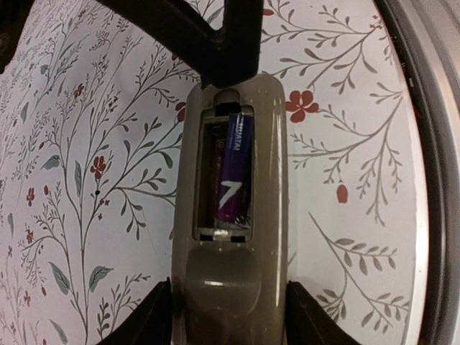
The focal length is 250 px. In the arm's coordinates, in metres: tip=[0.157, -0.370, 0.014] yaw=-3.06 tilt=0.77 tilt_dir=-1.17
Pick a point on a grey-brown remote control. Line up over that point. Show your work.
Grey-brown remote control: at (223, 280)
Going straight down, the gripper lands at: (229, 293)
Error right in the picture ≈ 0.002 m
Error up in the picture ≈ 0.007 m
Picture right, in the arm's axes = (cos(yaw), sin(yaw)) = (cos(-3.06), sin(-3.06)) = (-0.997, -0.082)
Picture up, in the arm's axes = (-sin(yaw), cos(yaw)) = (0.082, -0.997)
Move = error right × picture right + error up × picture up = 0.002 × (-0.997, -0.082) + 0.007 × (0.082, -0.997) = (-0.001, -0.007) m
Target = tip + move = (0.157, -0.370) + (-0.001, -0.007) = (0.156, -0.377) m
Distance to move = √((-0.001)² + (-0.007)²) = 0.007 m
Lined up already (within 0.02 m)? 0.007 < 0.02, so yes
